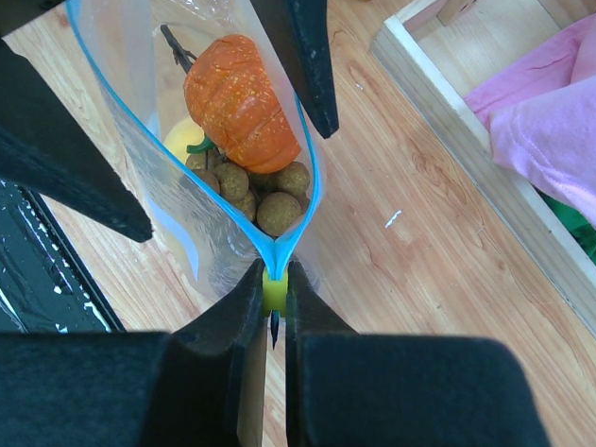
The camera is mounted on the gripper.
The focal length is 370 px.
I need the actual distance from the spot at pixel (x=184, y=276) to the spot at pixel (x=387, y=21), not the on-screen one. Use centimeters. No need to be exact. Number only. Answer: 34
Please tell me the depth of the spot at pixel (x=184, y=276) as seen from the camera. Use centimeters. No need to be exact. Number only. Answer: 37
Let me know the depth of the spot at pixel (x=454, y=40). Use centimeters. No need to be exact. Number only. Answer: 44
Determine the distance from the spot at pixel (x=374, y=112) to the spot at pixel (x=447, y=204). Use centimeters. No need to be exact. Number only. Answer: 13
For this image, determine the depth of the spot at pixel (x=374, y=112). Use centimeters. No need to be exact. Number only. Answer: 42
